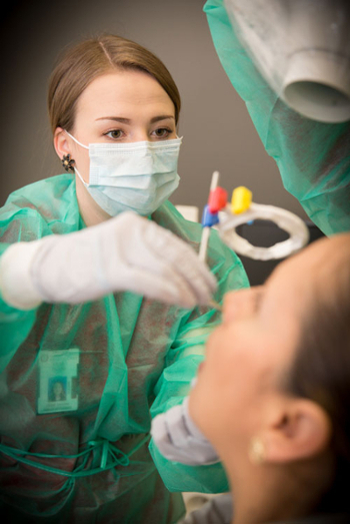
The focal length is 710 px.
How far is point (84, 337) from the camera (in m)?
1.018
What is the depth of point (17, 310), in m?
0.805
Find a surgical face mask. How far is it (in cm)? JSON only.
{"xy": [132, 175], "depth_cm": 105.5}
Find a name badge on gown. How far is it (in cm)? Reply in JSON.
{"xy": [58, 381], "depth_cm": 98.5}
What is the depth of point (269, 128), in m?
0.961
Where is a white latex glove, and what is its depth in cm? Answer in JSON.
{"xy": [181, 437], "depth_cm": 84.3}
